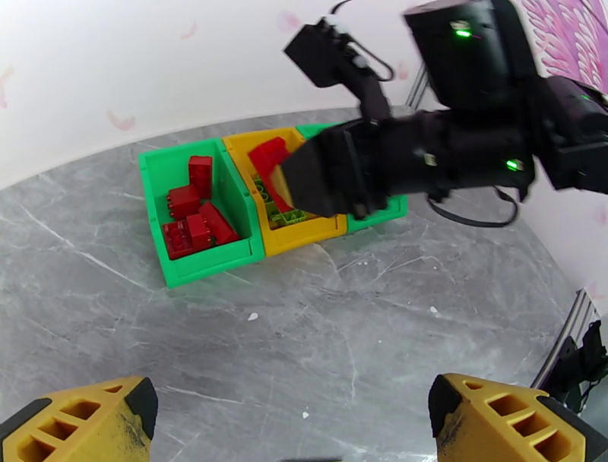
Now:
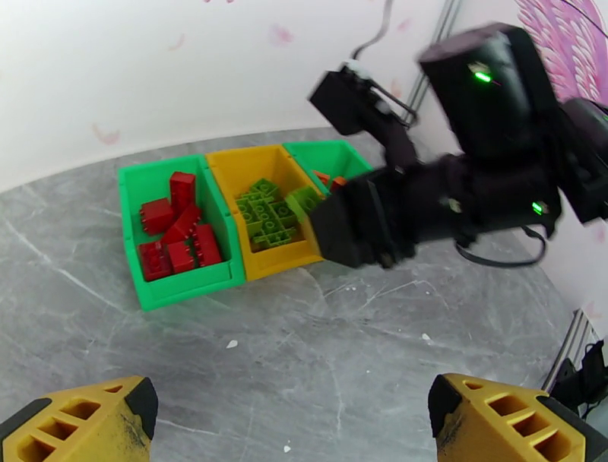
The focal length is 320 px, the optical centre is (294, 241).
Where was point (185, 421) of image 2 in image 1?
[210, 391]
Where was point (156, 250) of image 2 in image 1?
[179, 229]
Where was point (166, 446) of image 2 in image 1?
[192, 416]
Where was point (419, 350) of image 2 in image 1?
[428, 322]
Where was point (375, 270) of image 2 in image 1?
[385, 246]
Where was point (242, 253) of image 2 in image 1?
[261, 230]
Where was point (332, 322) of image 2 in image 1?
[346, 295]
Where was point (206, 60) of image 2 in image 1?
[218, 47]
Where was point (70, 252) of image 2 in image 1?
[92, 236]
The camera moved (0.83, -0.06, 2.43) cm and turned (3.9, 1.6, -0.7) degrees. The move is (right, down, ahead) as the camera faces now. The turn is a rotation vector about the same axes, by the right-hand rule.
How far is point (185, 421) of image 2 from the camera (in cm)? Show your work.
Same point in image 1: (210, 391)
Lens distortion: too large to triangulate
Depth ≈ 26.1 cm
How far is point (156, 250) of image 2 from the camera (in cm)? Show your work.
Same point in image 1: (179, 229)
Lens distortion: too large to triangulate
Depth ≈ 35.4 cm
